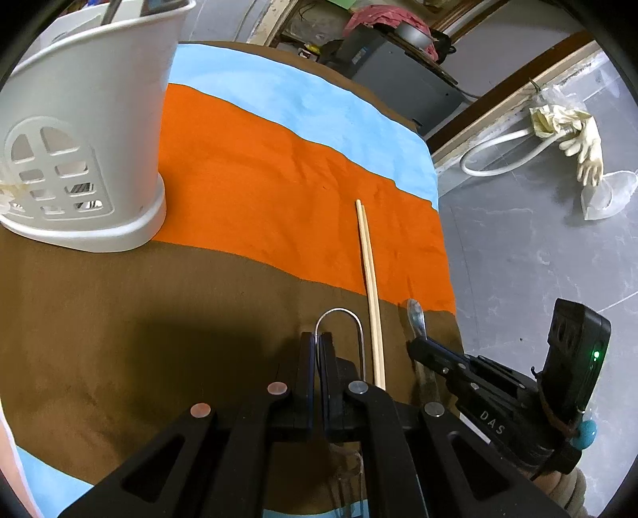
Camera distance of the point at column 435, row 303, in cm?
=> about 24.8 cm
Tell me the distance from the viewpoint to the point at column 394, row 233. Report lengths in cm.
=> about 24.5 cm
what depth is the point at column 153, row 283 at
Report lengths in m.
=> about 0.118 m
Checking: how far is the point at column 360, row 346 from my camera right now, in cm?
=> about 17.2 cm
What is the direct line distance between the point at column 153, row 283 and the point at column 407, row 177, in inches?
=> about 12.4 in
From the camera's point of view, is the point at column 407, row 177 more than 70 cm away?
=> no
